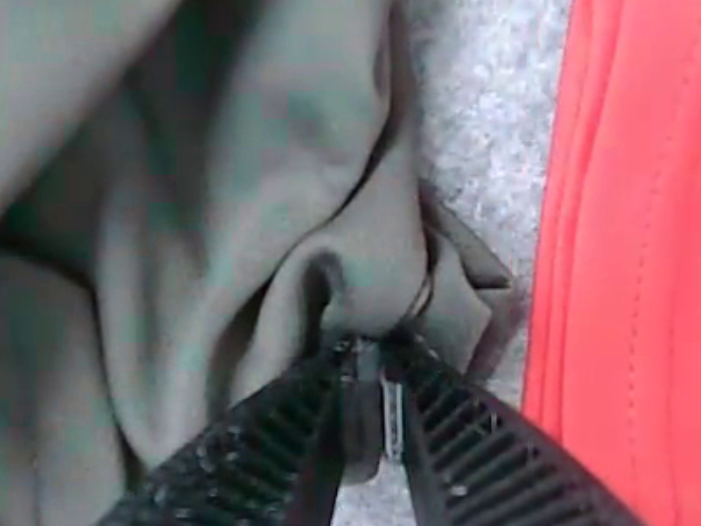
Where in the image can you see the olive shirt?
[116,74]

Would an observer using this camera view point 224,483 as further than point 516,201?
No

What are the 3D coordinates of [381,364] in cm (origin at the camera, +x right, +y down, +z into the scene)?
(0.5, 1.5, 11.5)

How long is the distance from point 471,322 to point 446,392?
13 mm

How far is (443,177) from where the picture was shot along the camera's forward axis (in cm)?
12.0

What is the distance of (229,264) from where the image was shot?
0.367 ft

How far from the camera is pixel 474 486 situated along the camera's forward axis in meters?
0.093

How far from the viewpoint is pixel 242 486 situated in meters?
0.095

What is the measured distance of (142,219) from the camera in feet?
0.370

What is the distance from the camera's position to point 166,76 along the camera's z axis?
0.111 metres

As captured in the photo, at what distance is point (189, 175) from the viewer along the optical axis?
113 millimetres

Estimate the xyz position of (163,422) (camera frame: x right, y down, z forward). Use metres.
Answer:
(-0.026, 0.022, 0.115)

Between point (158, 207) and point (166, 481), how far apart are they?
0.038 metres

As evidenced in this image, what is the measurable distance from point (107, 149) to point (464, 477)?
2.52 inches

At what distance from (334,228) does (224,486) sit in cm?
3.6

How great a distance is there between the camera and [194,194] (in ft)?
0.372
